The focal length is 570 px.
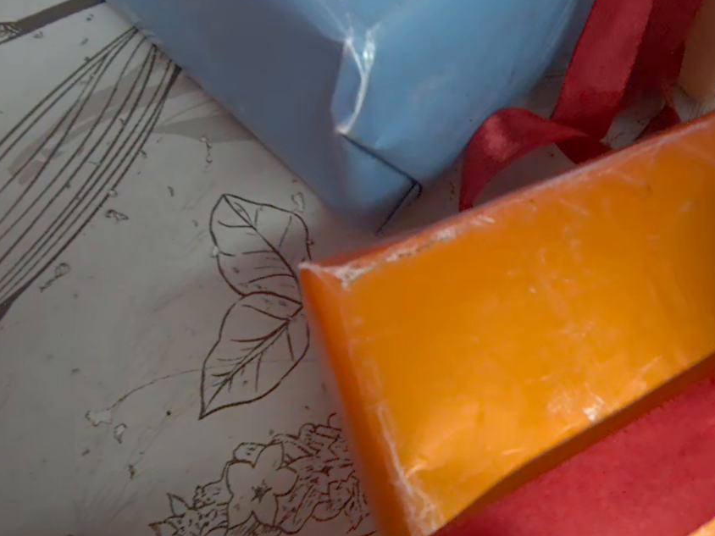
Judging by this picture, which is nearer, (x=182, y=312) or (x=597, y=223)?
(x=597, y=223)

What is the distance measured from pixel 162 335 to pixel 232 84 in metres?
0.07

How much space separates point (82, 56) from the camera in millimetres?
222

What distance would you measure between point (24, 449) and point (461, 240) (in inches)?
5.24

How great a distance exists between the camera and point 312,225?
0.20 metres

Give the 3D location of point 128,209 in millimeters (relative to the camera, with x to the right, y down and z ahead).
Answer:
(-65, -15, 201)

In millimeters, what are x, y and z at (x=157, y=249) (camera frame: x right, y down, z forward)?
(-56, -4, 196)

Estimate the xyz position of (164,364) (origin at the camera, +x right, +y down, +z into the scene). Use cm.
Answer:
(-5.2, 2.7, 18.2)

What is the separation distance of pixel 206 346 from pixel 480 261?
104mm

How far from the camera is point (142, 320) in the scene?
0.614 ft

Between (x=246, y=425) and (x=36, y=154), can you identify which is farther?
(x=36, y=154)

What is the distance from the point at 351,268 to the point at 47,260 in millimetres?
123

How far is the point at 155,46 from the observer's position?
225 mm

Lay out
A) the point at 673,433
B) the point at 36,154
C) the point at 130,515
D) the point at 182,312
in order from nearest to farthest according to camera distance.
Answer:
the point at 673,433 → the point at 130,515 → the point at 182,312 → the point at 36,154

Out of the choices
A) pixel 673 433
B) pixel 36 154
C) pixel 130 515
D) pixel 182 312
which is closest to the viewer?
pixel 673 433

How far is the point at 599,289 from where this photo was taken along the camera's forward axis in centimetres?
10.2

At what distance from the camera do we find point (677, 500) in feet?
0.28

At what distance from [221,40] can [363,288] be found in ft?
0.31

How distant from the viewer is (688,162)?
0.367 feet

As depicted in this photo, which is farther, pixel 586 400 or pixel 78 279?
pixel 78 279

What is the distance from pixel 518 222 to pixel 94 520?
0.13 m

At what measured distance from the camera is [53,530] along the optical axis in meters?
0.17

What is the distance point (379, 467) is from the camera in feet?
0.31
